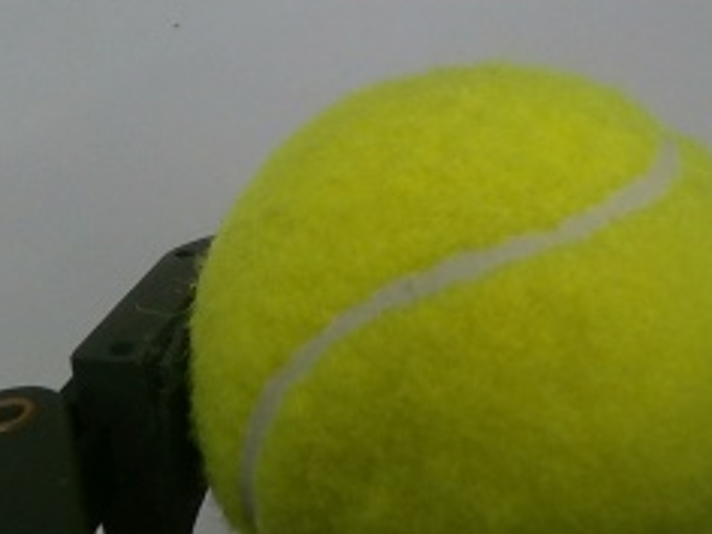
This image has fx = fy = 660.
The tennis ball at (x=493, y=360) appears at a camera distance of 2.2 in.
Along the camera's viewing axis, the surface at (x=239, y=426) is 2.5 in out.
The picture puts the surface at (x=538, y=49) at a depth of 9.1 in.
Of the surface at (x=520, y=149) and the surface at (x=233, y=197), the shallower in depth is the surface at (x=520, y=149).
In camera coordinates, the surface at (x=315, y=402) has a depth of 2.3 in.
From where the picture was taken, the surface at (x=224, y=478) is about 2.7 in away.
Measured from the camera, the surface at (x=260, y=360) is 2.4 in away.
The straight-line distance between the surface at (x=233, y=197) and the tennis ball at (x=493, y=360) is 6.2 in.
